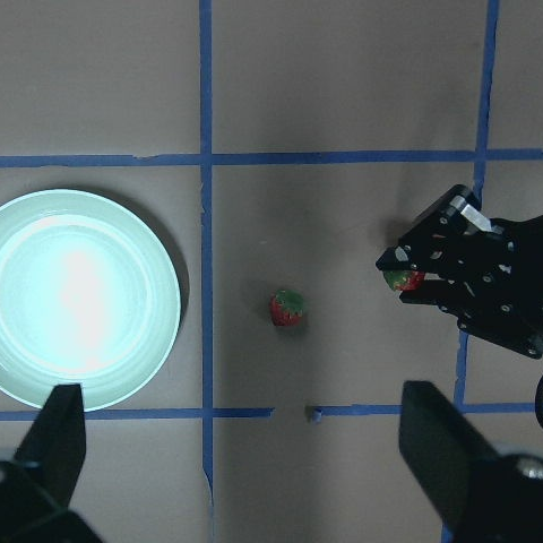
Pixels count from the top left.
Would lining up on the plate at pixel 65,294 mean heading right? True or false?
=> False
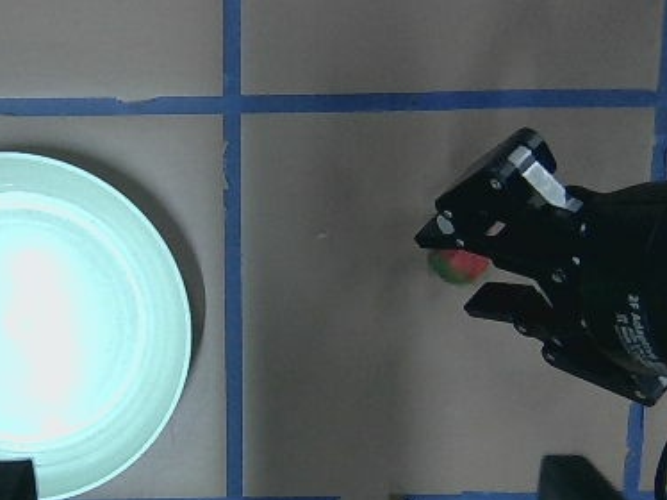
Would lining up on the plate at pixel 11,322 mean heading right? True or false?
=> False
